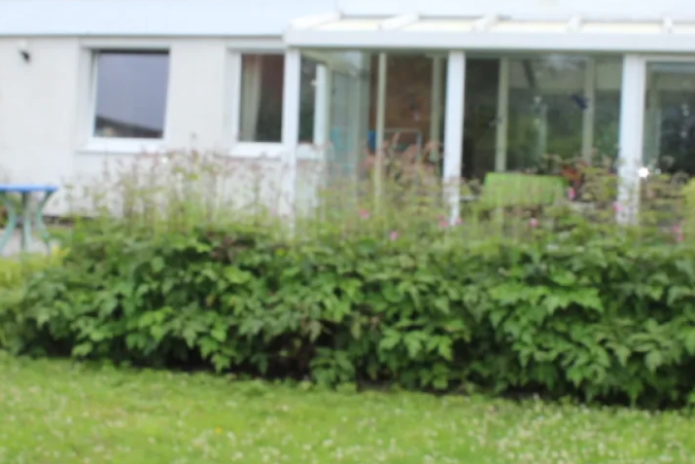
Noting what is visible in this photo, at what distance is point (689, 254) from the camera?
19.5ft

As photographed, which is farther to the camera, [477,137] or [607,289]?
[477,137]

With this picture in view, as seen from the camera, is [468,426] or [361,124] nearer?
[468,426]

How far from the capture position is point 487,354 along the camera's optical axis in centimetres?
613

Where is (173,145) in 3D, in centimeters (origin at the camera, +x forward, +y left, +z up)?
(1473, 249, 124)

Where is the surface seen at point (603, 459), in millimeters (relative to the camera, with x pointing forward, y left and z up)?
(4885, -1202, -1070)

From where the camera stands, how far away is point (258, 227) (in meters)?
6.62

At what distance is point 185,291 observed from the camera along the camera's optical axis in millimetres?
6414

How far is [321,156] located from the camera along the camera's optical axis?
8793 mm

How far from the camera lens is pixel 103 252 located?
678cm

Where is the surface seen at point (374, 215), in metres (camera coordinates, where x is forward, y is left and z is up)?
(6.54, -0.17, 0.10)

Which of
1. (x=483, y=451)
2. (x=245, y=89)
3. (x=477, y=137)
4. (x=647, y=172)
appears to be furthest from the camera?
(x=245, y=89)

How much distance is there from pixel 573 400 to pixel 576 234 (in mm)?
969

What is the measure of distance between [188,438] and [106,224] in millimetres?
2195

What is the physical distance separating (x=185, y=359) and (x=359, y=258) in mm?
1283

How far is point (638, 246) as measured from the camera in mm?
6015

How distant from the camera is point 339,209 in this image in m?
6.60

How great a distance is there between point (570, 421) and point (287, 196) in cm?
253

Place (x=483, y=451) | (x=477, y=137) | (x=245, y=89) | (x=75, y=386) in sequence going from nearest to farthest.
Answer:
(x=483, y=451) → (x=75, y=386) → (x=477, y=137) → (x=245, y=89)

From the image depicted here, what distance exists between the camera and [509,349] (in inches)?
238

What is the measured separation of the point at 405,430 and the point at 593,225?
5.84 feet

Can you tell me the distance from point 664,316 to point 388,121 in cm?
668

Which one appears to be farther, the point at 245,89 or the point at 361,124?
the point at 245,89
